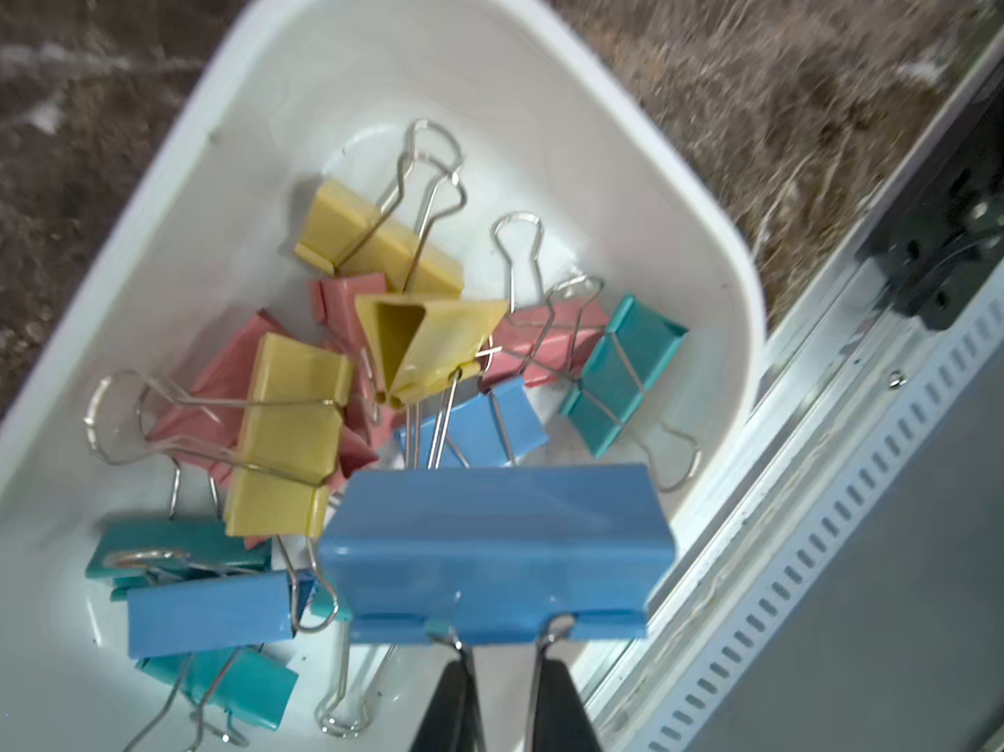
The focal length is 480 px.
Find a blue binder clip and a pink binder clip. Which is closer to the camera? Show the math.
Blue binder clip: at (471, 550), depth ≈ 7.5 cm
Pink binder clip: at (542, 344), depth ≈ 17.1 cm
Comparison: 7.5 < 17.1
Closer to the camera: blue binder clip
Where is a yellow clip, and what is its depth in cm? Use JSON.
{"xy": [289, 437], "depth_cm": 13.7}
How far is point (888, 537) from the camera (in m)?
0.287
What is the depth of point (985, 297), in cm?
25.9
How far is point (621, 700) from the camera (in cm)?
25.7
